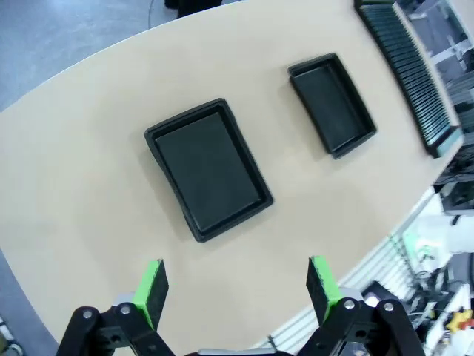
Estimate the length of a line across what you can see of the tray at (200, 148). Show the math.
Real size ≈ 19.0 cm
Edges: (182, 113), (237, 224)
Apparent size = √((237 - 182)² + (224 - 113)²) = 124 px
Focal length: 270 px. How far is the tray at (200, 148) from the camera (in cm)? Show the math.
Depth = focal length · real size / apparent size = 270 · 19.0 / 124 = 41.4 cm
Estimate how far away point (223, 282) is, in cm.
42.2
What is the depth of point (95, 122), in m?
0.384
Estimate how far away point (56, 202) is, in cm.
35.7
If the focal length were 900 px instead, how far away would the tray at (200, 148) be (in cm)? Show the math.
Depth = focal length · real size / apparent size = 900 · 19.0 / 124 = 137.9 cm
